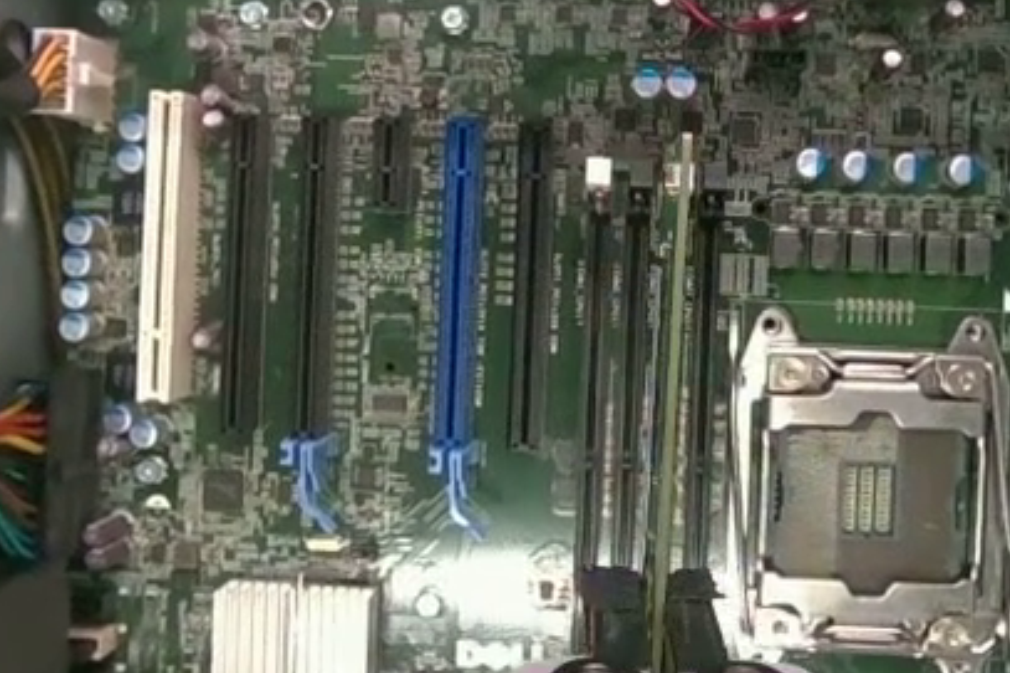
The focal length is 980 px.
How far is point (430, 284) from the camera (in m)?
0.277
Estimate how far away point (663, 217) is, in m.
0.272
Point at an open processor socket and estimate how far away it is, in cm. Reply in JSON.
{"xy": [874, 485], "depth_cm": 26.9}
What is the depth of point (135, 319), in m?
0.281
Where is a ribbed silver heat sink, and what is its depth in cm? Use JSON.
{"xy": [294, 649], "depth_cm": 27.0}
